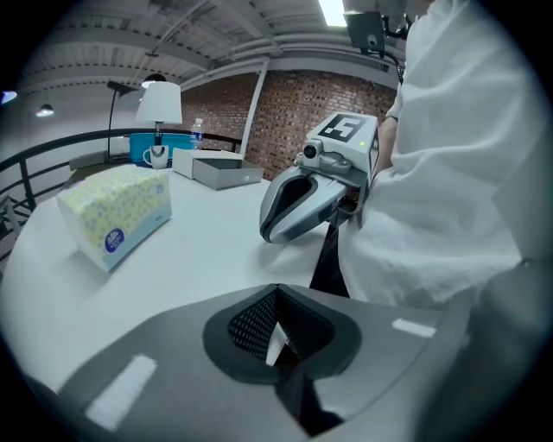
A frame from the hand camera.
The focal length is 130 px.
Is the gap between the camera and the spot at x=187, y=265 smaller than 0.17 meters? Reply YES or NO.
YES
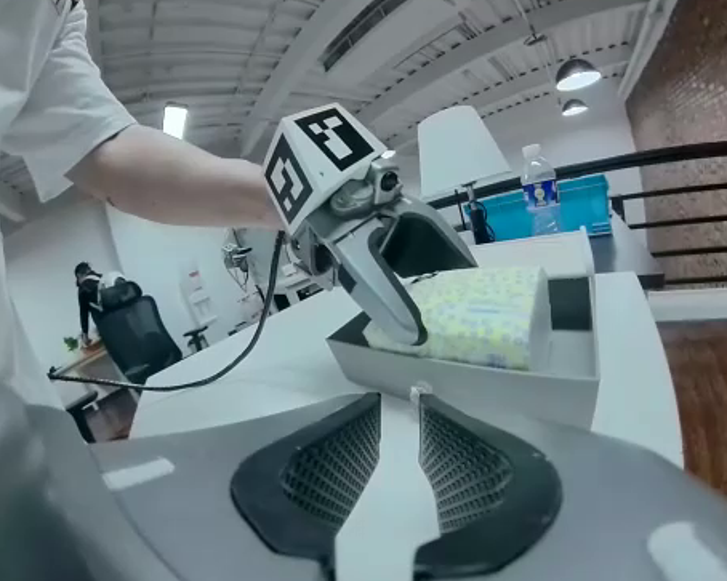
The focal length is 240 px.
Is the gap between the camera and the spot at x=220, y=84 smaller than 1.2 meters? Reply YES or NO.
NO
